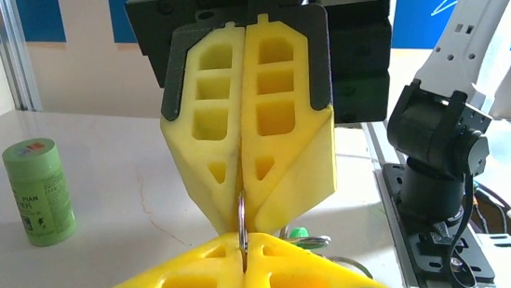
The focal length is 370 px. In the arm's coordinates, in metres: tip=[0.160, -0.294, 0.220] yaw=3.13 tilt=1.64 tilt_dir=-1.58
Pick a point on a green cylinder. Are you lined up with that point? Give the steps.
Green cylinder: at (38, 190)
Spot straight below the gripper: (246, 253)
Gap right in the image ~ -0.213 m
Gap up in the image ~ 0.236 m
Image right, in the arm's axes = (cos(yaw), sin(yaw)) = (cos(3.13), sin(3.13)) = (-1.000, 0.012)
Image up, in the arm's axes = (-sin(yaw), cos(yaw)) = (-0.012, -1.000)
Move = gap right * image right + gap up * image up = -0.213 * (-1.000, 0.012) + 0.236 * (-0.012, -1.000) = (0.210, -0.239) m
Target = tip + move = (0.160, -0.294) + (0.210, -0.239) = (0.370, -0.533) m
Distance to move = sqrt(0.210**2 + (-0.239)**2) = 0.318 m
Lined up (within 0.02 m)? 0.318 >= 0.02, so no
